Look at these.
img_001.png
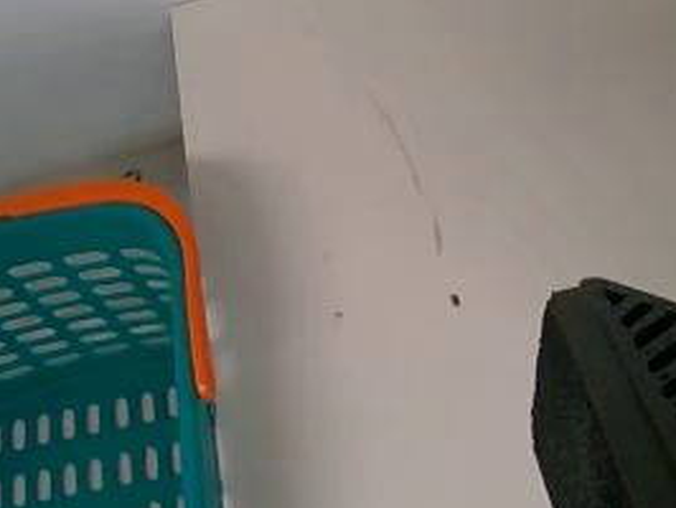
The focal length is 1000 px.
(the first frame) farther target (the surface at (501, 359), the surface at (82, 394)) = the surface at (82, 394)
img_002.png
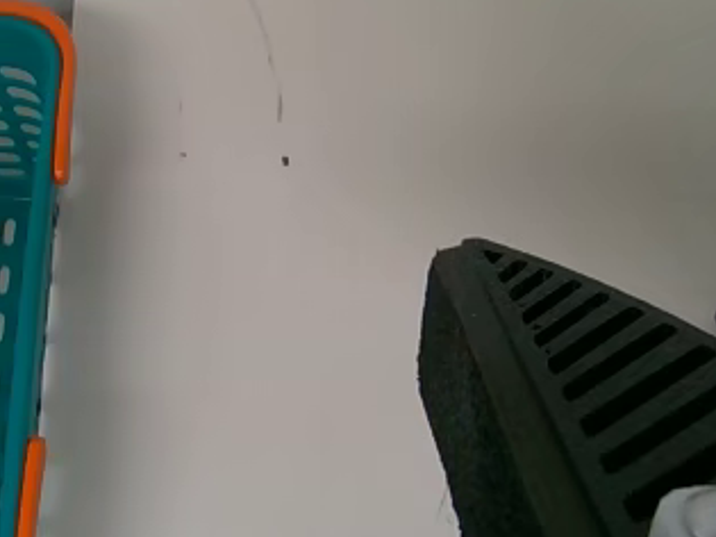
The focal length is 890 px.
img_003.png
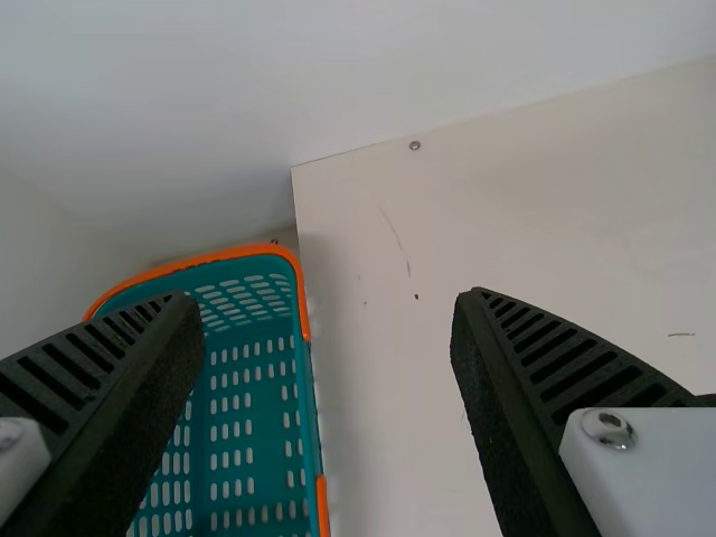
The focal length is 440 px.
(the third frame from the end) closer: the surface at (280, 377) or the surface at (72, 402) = the surface at (280, 377)
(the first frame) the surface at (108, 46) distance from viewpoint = 0.62m
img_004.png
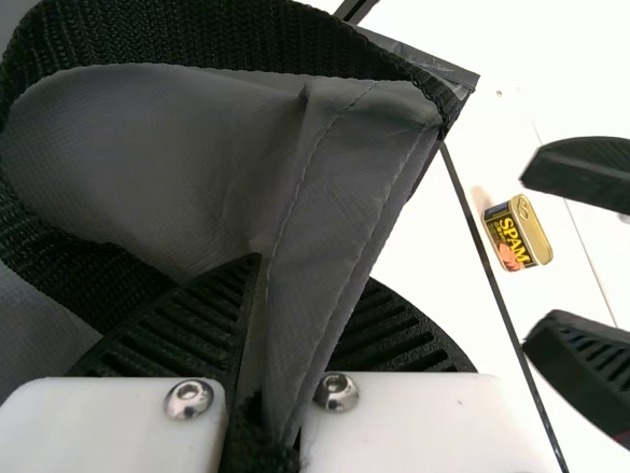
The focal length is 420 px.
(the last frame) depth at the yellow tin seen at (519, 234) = 0.55m
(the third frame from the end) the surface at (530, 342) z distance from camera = 0.10m
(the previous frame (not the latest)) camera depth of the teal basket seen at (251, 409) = 0.62m
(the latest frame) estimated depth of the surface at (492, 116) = 0.69m
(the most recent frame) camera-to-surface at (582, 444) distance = 0.56m
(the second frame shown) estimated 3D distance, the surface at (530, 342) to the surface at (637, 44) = 0.50m
